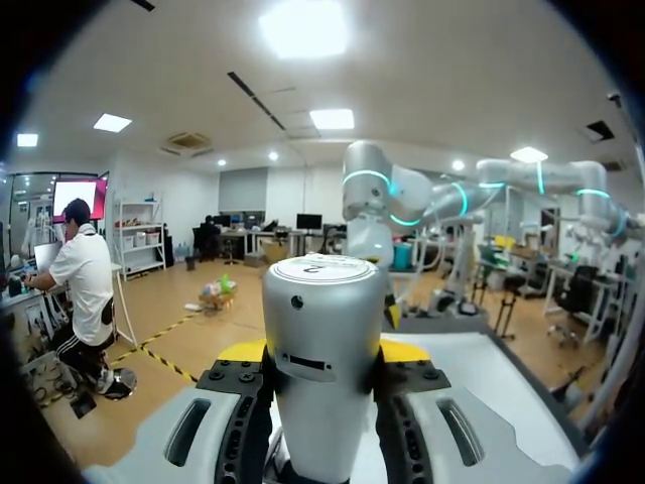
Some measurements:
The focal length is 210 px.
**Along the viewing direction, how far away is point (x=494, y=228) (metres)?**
3.923

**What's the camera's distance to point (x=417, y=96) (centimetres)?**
191.9

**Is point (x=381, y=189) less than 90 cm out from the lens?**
yes

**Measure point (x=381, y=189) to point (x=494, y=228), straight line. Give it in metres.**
5.235

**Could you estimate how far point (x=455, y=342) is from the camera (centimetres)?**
47.8

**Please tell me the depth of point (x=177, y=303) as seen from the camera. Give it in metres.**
2.249

